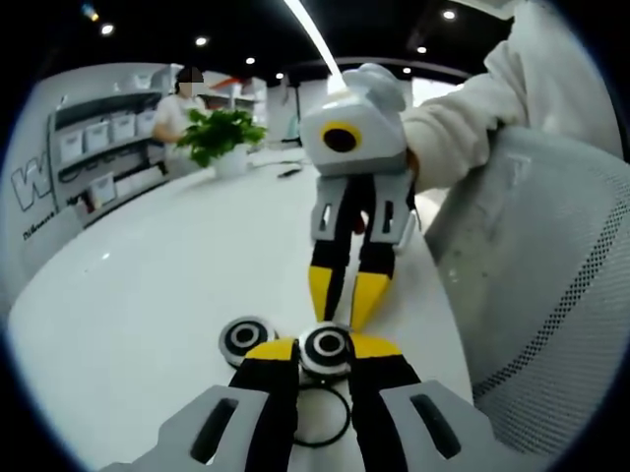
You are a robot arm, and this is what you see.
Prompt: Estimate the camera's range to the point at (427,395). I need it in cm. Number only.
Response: 4.9

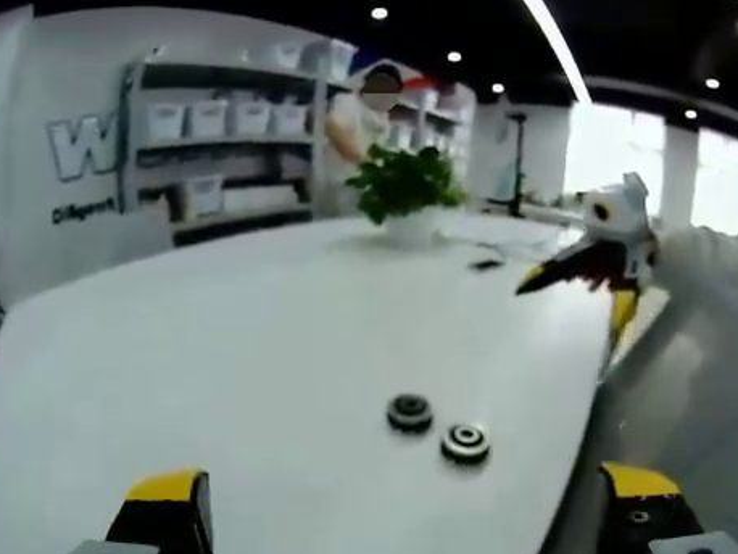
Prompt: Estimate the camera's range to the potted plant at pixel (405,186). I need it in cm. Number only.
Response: 93.0

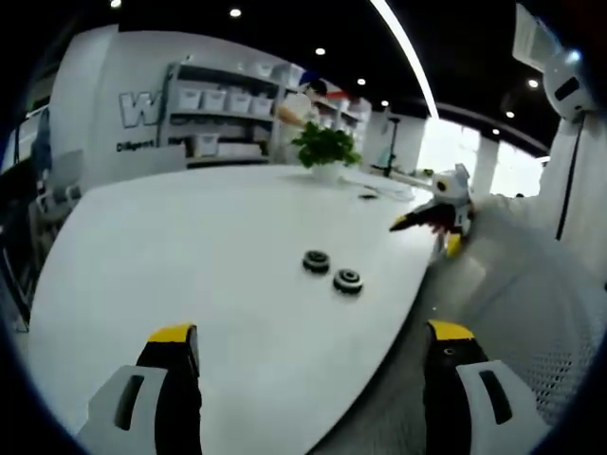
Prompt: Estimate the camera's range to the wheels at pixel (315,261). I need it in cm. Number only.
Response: 30.1

